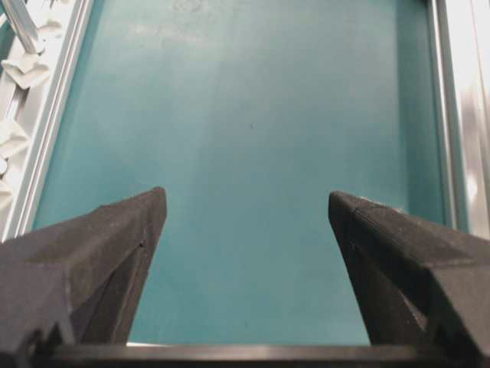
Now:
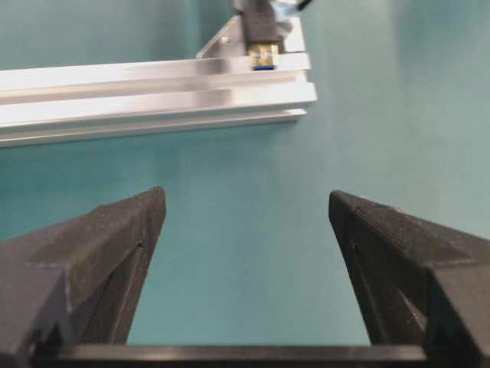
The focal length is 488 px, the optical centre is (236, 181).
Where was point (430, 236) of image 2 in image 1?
on the gripper
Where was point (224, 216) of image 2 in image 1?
out of view
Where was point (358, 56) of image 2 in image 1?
out of view
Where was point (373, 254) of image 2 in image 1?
on the gripper
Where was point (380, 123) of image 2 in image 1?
out of view
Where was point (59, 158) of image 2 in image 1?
out of view
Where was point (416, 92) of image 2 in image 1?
out of view
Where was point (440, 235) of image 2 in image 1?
on the gripper
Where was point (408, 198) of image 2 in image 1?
out of view
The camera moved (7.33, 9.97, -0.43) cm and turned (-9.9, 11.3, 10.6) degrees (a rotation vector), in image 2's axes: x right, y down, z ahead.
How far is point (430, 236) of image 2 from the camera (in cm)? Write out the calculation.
Match in image 1: it moves with the camera, so can't triangulate
Estimated depth ~ 10.7 cm
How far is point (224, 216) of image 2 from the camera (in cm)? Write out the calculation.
Match in image 1: out of view, so can't triangulate
Estimated depth ~ 27.0 cm
